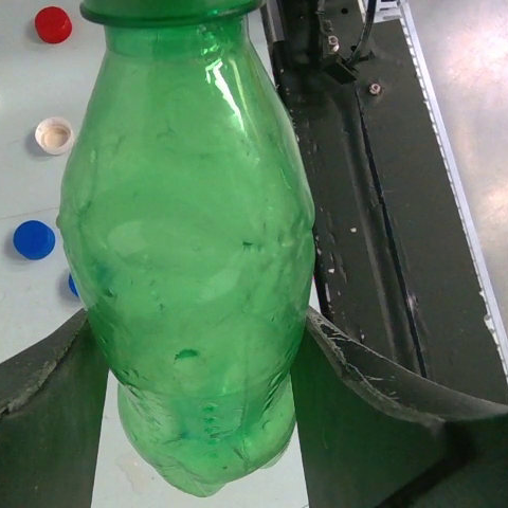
<question>When passing the green bottle at pixel (x=186, y=203) over to the blue cap at pixel (x=34, y=235), does the object travel leftward in the photo?
A. no B. yes</question>
<answer>B.</answer>
<question>First claim: the blue cap at pixel (x=34, y=235) is nearer the camera than the green bottle at pixel (x=186, y=203). Second claim: the green bottle at pixel (x=186, y=203) is nearer the camera than the blue cap at pixel (x=34, y=235). Which is true, the second claim or the first claim?
A. the first claim B. the second claim</question>
<answer>B.</answer>
<question>In the camera view, does sliding the green bottle at pixel (x=186, y=203) away from the blue cap at pixel (x=34, y=235) mean moving it right or left?
A. left B. right</question>
<answer>B.</answer>
